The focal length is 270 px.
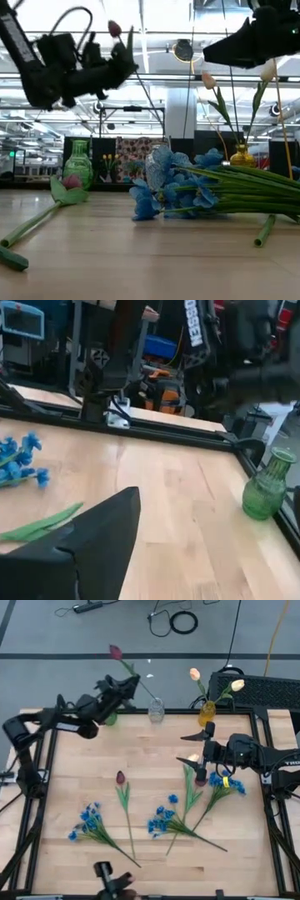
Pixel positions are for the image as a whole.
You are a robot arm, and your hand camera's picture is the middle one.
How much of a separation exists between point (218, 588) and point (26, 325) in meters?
2.52

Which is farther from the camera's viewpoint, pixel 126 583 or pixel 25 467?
pixel 25 467

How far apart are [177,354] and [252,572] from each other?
3815 mm

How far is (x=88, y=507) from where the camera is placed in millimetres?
432

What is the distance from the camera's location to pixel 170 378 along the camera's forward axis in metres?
2.17

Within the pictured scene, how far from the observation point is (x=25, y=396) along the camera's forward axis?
705 millimetres

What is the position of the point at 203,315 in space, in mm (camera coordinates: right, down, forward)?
(75, -187, 365)

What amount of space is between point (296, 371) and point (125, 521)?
22.7 centimetres

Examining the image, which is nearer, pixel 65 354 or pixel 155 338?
pixel 65 354

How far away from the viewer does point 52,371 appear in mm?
2813

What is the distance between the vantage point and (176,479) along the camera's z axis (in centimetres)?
53.9

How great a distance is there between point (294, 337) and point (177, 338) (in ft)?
13.17

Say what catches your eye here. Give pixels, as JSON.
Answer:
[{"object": "green glass vase", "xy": [269, 484]}]

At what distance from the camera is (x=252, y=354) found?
1.066 ft

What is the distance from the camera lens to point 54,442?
1.853 feet

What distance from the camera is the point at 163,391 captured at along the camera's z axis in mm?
2092

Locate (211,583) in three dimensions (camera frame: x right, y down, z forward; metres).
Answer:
(0.083, 0.179, 0.350)

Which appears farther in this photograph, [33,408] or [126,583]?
[33,408]
